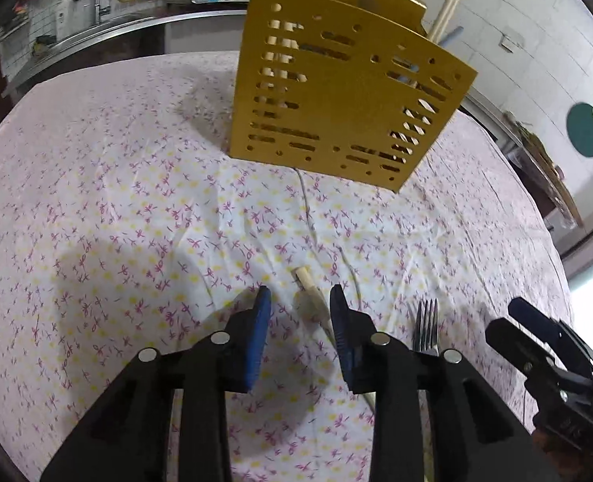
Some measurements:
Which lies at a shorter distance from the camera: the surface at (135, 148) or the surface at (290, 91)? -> the surface at (290, 91)
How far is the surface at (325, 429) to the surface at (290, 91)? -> 19.7 cm
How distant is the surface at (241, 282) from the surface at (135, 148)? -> 14.1 cm
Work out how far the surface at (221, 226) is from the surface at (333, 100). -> 10.7 cm
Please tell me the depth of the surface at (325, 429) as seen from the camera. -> 10.1 cm
